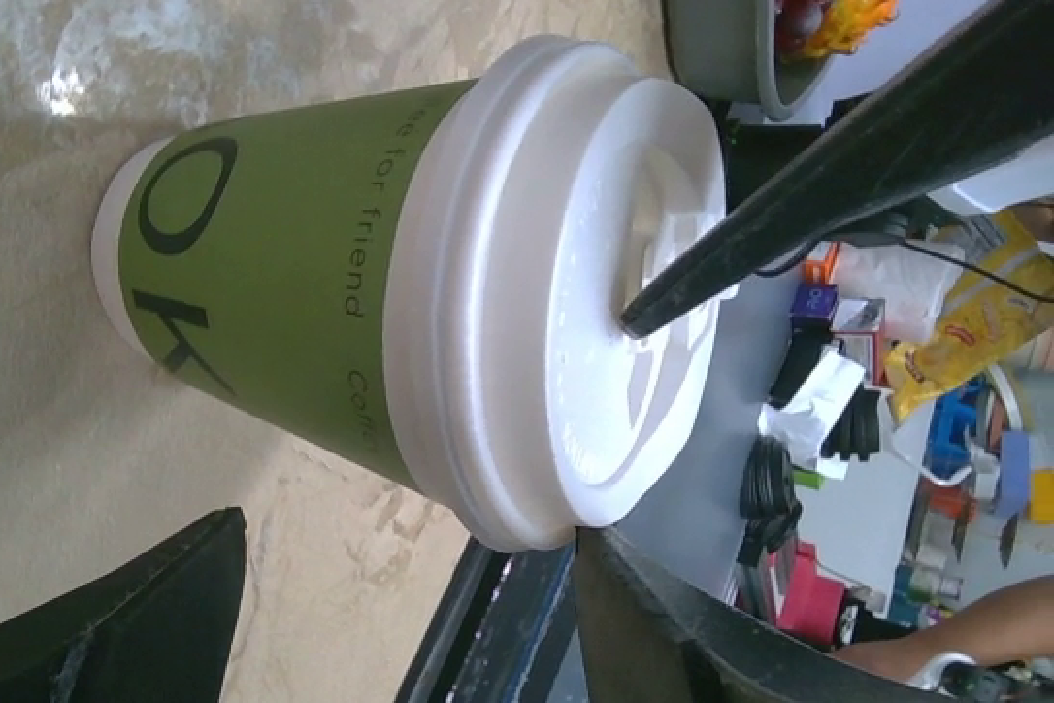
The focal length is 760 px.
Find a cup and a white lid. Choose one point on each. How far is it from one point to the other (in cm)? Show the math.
Cup: pixel (396, 274), depth ≈ 11.0 cm
White lid: pixel (569, 177), depth ≈ 10.6 cm
Offset across the image ≈ 2.8 cm
Depth offset = 11.0 − 10.6 = 0.4 cm
Straight-line distance = √(offset across the image² + depth offset²) = √(2.8² + 0.4²) = 2.8 cm
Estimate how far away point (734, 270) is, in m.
0.12
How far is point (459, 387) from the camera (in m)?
0.11
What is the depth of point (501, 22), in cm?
29.3
